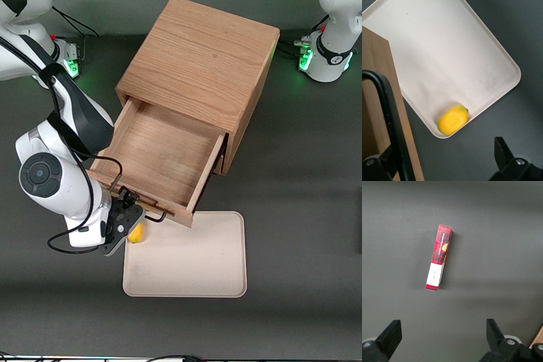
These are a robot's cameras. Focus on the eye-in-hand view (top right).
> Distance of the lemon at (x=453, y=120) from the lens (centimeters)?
34.3
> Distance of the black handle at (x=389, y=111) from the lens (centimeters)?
11.1
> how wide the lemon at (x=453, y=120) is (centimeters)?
4.8
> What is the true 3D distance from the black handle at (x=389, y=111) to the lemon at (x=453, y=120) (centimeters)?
24.3
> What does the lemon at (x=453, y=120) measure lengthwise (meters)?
0.083
